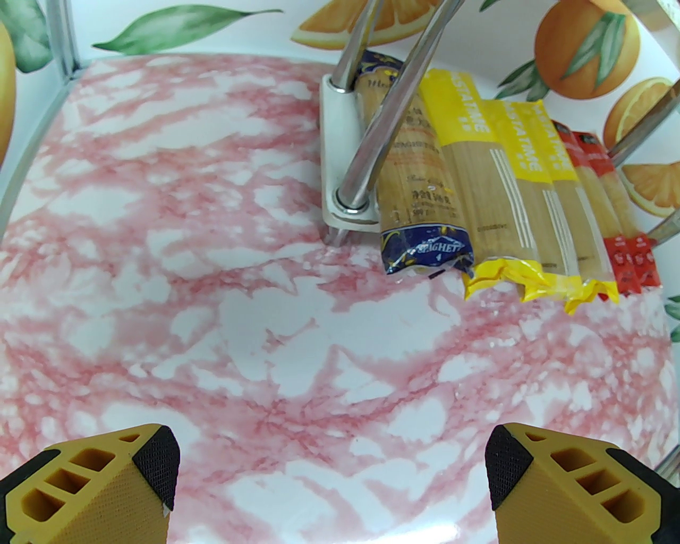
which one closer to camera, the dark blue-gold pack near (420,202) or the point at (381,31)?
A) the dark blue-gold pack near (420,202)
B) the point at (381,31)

A

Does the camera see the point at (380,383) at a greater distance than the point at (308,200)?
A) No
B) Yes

A

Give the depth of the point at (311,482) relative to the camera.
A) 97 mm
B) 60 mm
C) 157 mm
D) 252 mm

D

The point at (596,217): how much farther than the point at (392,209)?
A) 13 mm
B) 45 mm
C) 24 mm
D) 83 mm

D

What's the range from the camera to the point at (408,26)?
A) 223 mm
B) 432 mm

B

